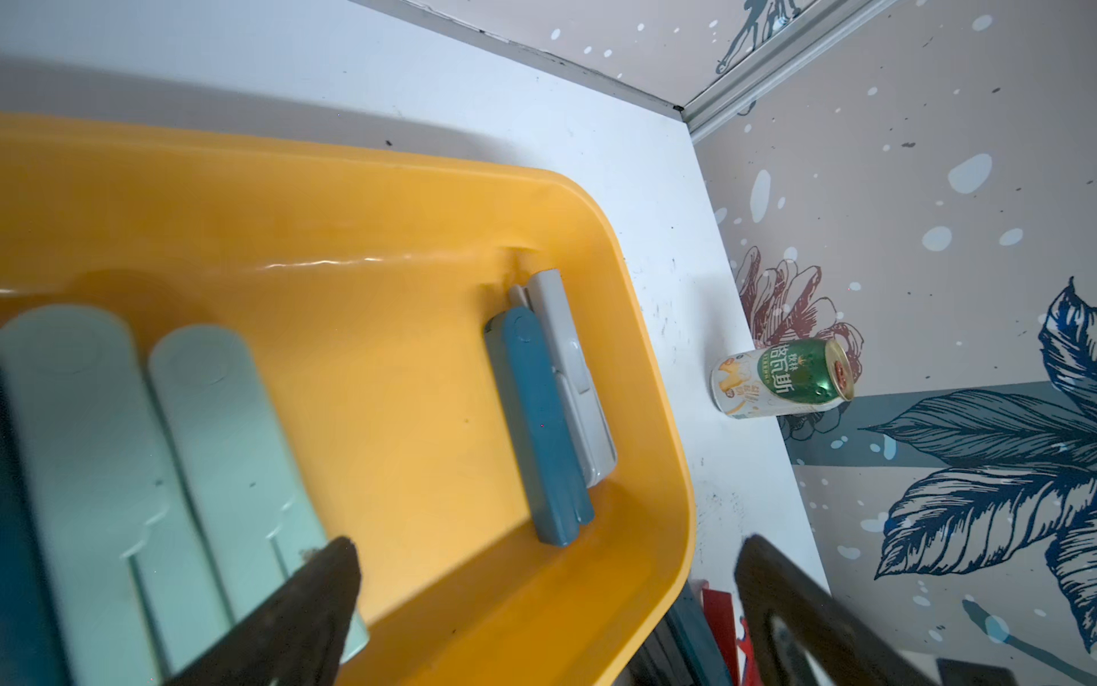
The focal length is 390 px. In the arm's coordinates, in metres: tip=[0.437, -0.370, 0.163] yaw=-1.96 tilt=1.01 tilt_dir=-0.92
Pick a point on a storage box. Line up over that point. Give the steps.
Storage box: pixel (627, 348)
Going straight down, the gripper lands at: (376, 520)
Offset right in the picture: about 0.134 m
Offset up in the picture: about 0.098 m
Picture right, in the arm's axes = (cos(yaw), sin(yaw)) = (cos(-1.96), sin(-1.96)) = (-0.379, -0.925)
Picture up, in the arm's axes = (-sin(yaw), cos(yaw)) = (0.925, -0.379)
Move = offset right * picture right + offset up * picture up = 0.134 * (-0.379, -0.925) + 0.098 * (0.925, -0.379) = (0.040, -0.161) m
New position = tip + move = (0.437, -0.370) + (0.040, -0.161) = (0.477, -0.531) m
Distance to move = sqrt(0.040^2 + (-0.161)^2) = 0.166 m
Lined up to begin with (within 0.02 m)? 0.166 >= 0.02, so no
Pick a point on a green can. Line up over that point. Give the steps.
Green can: pixel (783, 381)
Going straight down, the gripper lands at: (376, 520)
Offset right in the picture: about 0.327 m
Offset up in the picture: about 0.101 m
Picture right, in the arm's axes = (cos(yaw), sin(yaw)) = (cos(-1.96), sin(-1.96)) = (-0.379, -0.925)
Picture up, in the arm's axes = (-sin(yaw), cos(yaw)) = (0.925, -0.379)
Move = offset right * picture right + offset up * picture up = 0.327 * (-0.379, -0.925) + 0.101 * (0.925, -0.379) = (-0.031, -0.341) m
New position = tip + move = (0.437, -0.370) + (-0.031, -0.341) = (0.406, -0.711) m
Distance to move = sqrt((-0.031)^2 + (-0.341)^2) = 0.342 m
Lined up to begin with (within 0.02 m)? 0.342 >= 0.02, so no
